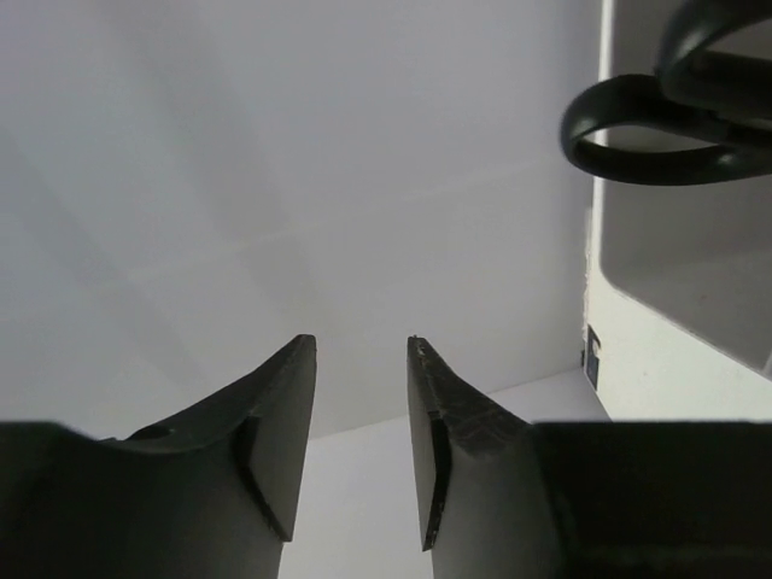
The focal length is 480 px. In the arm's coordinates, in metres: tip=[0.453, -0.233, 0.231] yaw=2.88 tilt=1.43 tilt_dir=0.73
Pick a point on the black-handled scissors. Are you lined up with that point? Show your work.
Black-handled scissors: pixel (706, 95)
Going straight down, the gripper lands at: (664, 275)
Gap right in the picture: about -0.051 m, after correcting for the viewing angle (in raw pixels, the point is right of the landing spot)
Gap up in the picture: about 0.045 m
Picture right, in the arm's axes = (cos(yaw), sin(yaw)) = (cos(2.88), sin(2.88)) = (-0.966, 0.259)
Picture up, in the arm's axes = (-sin(yaw), cos(yaw)) = (-0.259, -0.966)
Move = gap right * picture right + gap up * picture up = -0.051 * (-0.966, 0.259) + 0.045 * (-0.259, -0.966) = (0.038, -0.057) m
Goal = tip + move = (0.453, -0.233) + (0.038, -0.057) = (0.491, -0.290) m
Distance to move = sqrt(0.038^2 + (-0.057)^2) = 0.069 m
Lined up (within 0.02 m)? 0.069 >= 0.02, so no
